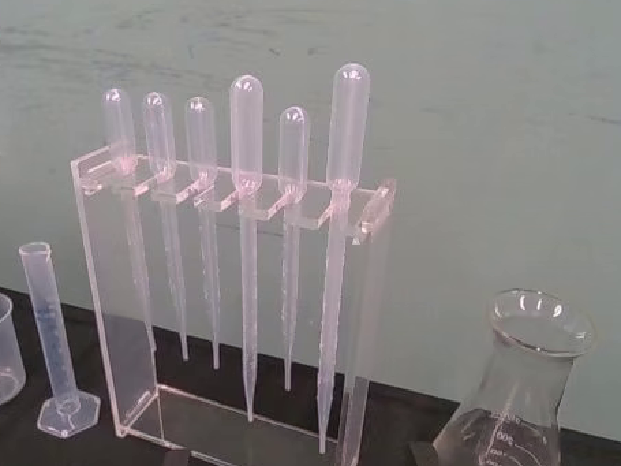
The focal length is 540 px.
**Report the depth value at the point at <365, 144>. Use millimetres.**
From the lens, the point at <365, 144> is about 597 mm away.

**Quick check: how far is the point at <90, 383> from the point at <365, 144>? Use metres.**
The distance separating the point at <90, 383> and the point at <365, 144> is roughly 0.372 m.

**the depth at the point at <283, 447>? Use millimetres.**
The point at <283, 447> sits 334 mm from the camera.

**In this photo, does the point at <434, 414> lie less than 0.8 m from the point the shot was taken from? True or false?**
True.

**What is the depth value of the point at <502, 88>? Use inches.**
Seen from the camera, the point at <502, 88> lies at a depth of 21.0 in.

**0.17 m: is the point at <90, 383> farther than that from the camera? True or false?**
True.

